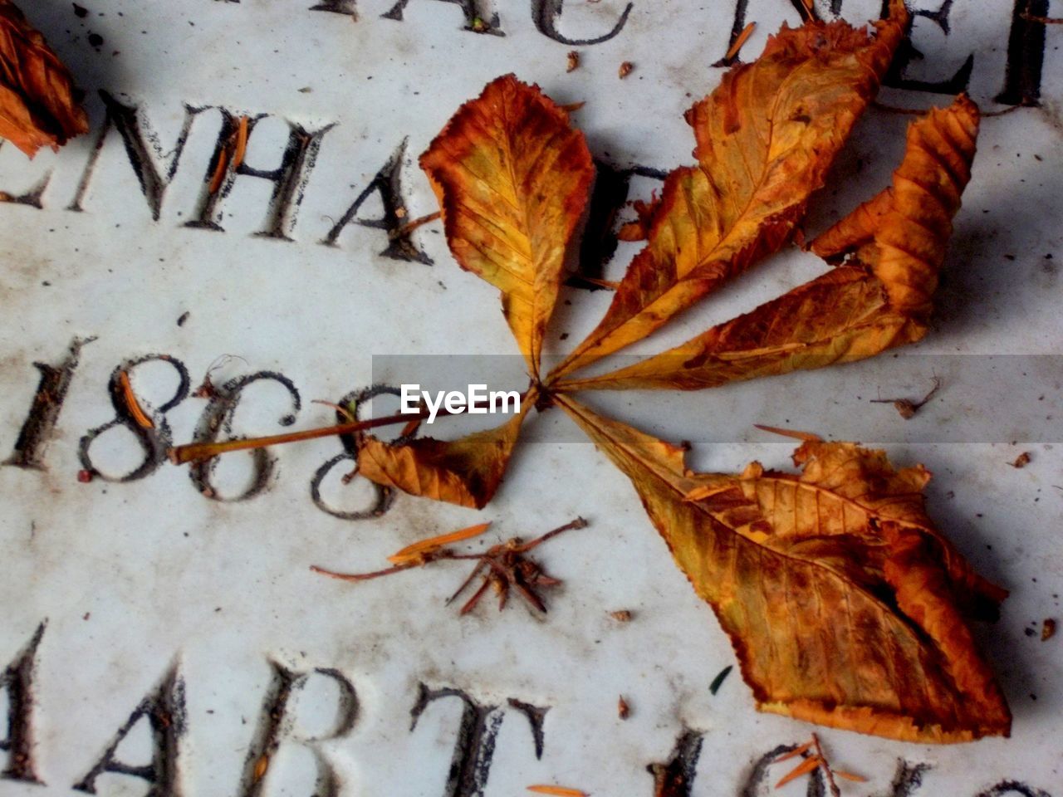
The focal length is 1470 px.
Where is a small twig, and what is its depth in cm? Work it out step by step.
Position in the image: (489, 560)
Opposite edges: (311, 569), (585, 524)
Apparent size = √((585 − 311)² + (569 − 524)²) = 278 px
True size ≈ 6.0 cm
Depth = focal length × true size / apparent size = 1470 × 6.0 / 278 = 31.7 cm
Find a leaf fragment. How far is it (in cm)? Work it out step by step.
Position in the image: (825, 584)
Opposite edges: (564, 395), (1010, 727)
Apparent size = √((1010 − 564)² + (727 − 395)²) = 556 px
True size ≈ 11.3 cm
Depth = focal length × true size / apparent size = 1470 × 11.3 / 556 = 29.9 cm
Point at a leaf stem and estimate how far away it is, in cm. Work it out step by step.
Position in the image: (296, 437)
Opposite edges: (169, 456), (523, 398)
Apparent size = √((523 − 169)² + (456 − 398)²) = 359 px
True size ≈ 7.6 cm
Depth = focal length × true size / apparent size = 1470 × 7.6 / 359 = 31.1 cm
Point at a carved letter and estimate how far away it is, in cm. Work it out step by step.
Position in the image: (279, 177)
Opposite edges: (185, 222), (334, 125)
Apparent size = √((334 − 185)² + (222 − 125)²) = 178 px
True size ≈ 4.1 cm
Depth = focal length × true size / apparent size = 1470 × 4.1 / 178 = 33.9 cm
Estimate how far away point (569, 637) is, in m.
0.314
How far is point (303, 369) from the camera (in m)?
0.329
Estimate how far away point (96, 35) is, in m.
0.352
